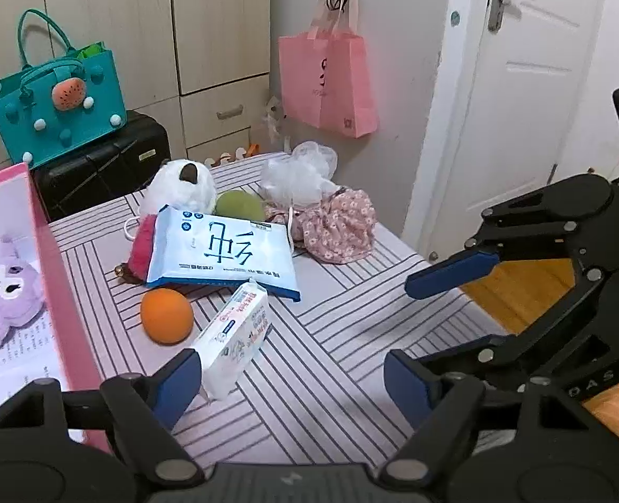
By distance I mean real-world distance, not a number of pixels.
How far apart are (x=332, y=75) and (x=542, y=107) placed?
76.9 centimetres

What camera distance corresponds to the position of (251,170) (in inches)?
19.25

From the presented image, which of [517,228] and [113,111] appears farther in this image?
[113,111]

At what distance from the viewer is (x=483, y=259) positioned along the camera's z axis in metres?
0.205

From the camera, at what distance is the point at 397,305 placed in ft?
1.106

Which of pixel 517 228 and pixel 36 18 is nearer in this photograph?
pixel 517 228

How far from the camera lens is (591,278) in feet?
0.463

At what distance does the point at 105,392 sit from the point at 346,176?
1.160 meters

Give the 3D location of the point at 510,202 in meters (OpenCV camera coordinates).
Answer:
(0.122, -0.030, 0.216)

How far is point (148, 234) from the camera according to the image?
12.66 inches

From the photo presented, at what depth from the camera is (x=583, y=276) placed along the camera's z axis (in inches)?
5.78

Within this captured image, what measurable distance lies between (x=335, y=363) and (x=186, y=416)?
11.7 centimetres

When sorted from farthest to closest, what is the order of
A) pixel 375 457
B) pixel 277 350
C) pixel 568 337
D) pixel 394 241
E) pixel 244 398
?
pixel 394 241 > pixel 277 350 > pixel 244 398 > pixel 375 457 > pixel 568 337

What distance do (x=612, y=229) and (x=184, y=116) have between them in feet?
3.976

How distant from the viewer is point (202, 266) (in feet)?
0.989

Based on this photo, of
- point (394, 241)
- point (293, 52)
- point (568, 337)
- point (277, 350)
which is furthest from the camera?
point (293, 52)

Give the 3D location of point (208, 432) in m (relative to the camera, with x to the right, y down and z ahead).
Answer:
(-0.067, 0.121, 0.238)

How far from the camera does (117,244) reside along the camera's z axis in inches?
14.63

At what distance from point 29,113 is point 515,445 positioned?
0.923m

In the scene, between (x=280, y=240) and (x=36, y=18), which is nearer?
(x=280, y=240)

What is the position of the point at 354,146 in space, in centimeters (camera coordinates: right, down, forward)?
(13.2, -30.5, 112.0)

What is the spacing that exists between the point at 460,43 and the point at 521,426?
921mm

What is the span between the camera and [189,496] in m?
0.049
